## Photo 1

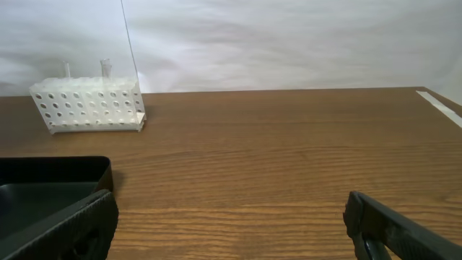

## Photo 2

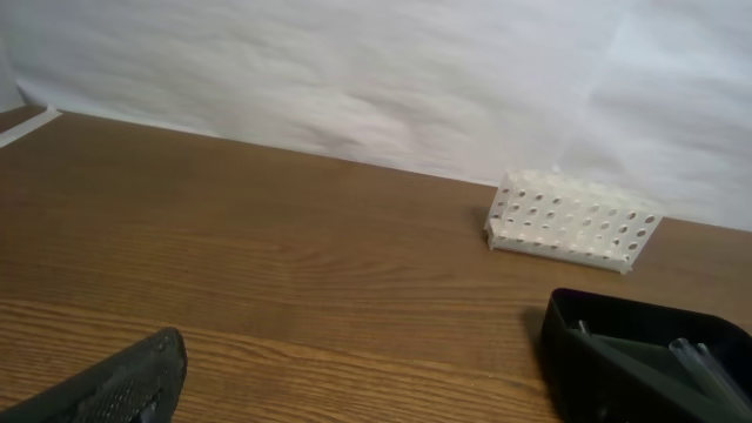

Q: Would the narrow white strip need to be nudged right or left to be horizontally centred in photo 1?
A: Left
